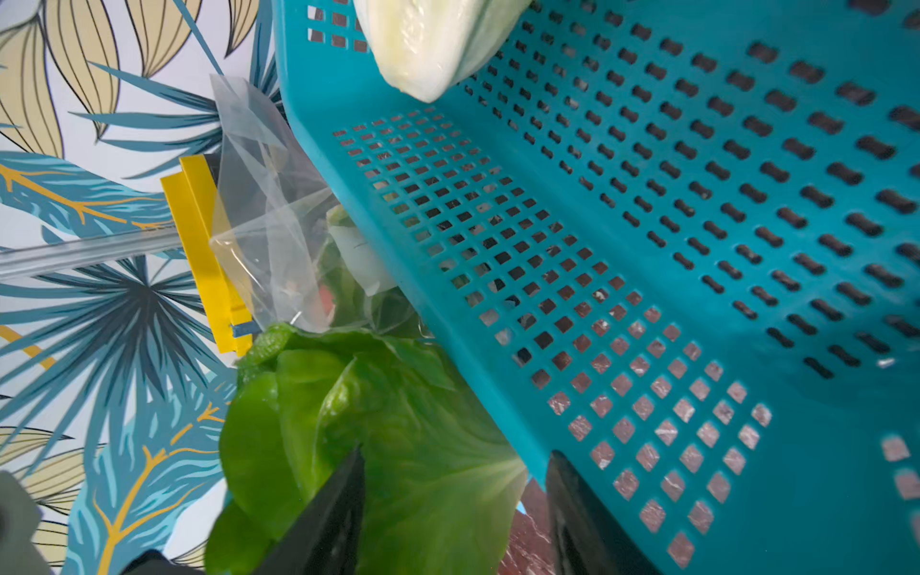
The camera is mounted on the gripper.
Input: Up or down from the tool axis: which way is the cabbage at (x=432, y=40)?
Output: For pointing at the cabbage at (x=432, y=40), the required vertical shift in the tool frame is up.
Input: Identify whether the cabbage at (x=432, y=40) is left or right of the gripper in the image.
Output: I'm going with left.
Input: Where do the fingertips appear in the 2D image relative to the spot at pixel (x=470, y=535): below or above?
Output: In the 2D image, the fingertips are above the spot at pixel (x=470, y=535).
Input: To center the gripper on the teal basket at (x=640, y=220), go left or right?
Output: The answer is right.
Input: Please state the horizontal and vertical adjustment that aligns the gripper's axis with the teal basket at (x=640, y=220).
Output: It's 9.5 cm to the right and 4.1 cm up.
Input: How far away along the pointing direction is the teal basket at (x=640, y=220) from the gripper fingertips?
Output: Roughly 9.9 cm ahead of the tips.
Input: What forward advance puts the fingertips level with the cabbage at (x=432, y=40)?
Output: About 12.3 cm.
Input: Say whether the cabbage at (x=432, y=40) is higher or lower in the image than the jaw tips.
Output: The cabbage at (x=432, y=40) is higher in the image.
